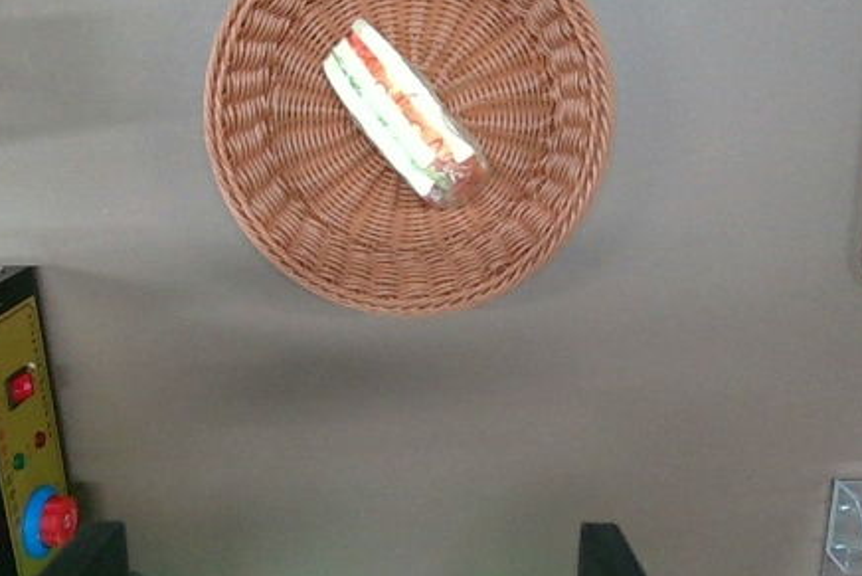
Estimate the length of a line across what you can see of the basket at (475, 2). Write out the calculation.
Actual span ~ 28.8 cm
Edge pixels: (206, 105), (609, 105)
Apparent span = 609 - 206 = 403 px
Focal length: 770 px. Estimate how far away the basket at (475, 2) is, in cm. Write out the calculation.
Depth = focal length * actual span / apparent span = 770 * 28.8 / 403 = 55.0 cm
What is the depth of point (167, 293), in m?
0.646
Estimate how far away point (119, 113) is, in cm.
60.2
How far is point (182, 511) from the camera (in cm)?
70.7
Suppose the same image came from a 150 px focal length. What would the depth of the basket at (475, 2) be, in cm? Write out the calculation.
Depth = focal length * actual span / apparent span = 150 * 28.8 / 403 = 10.7 cm
